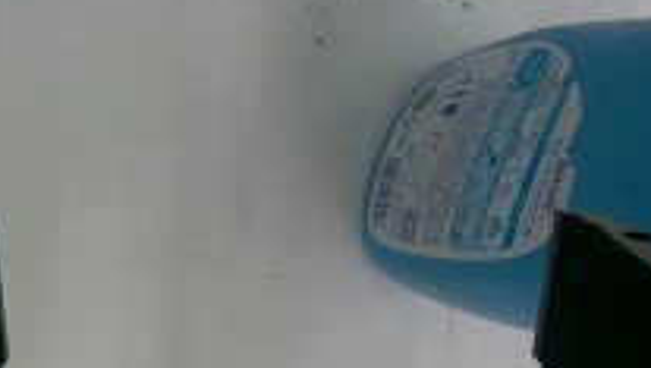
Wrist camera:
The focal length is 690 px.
Give the depth of the point at <577, 259> relative to the camera. Answer: 10.0cm
I'd like to know the distance between the bottle located at <633, 174> and the point at <4, 168>. Answer: 18.6cm
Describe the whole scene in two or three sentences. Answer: A blue plastic container with a large printed label lies on its side against a plain, pale surface, partly cut off by the right edge of the photo. Dark gripper parts show at the left and right edges. A few small dark specks are scattered on the pale surface near the top.
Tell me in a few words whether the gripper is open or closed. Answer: It is open.
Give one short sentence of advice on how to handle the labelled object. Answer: Grip it firmly around its body without crushing it, and keep it steady in case it holds liquid.
